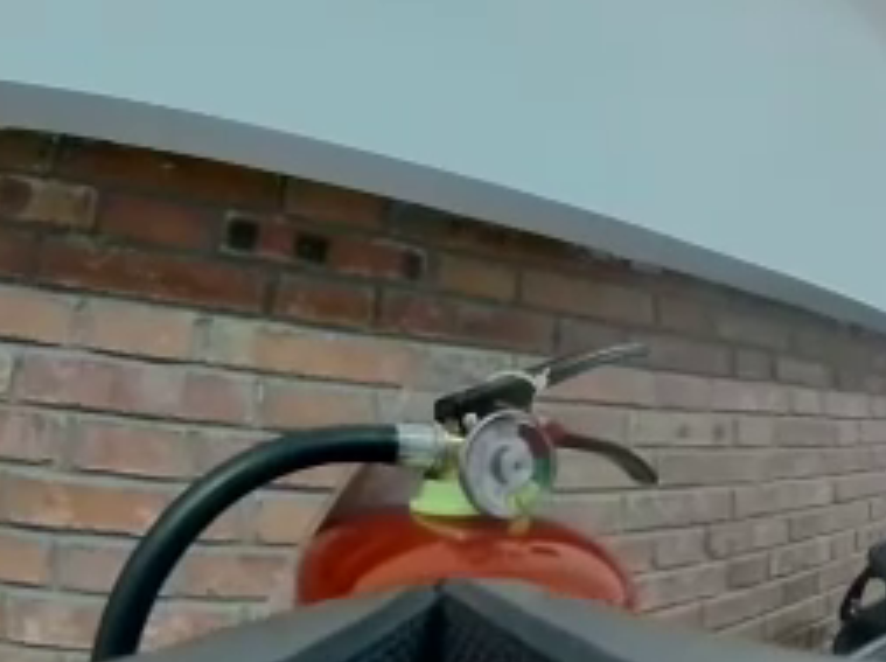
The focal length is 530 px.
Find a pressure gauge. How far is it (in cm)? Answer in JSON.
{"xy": [502, 460], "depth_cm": 17.9}
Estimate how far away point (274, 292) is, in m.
0.550
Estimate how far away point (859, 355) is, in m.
1.018
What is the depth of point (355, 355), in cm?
57.6
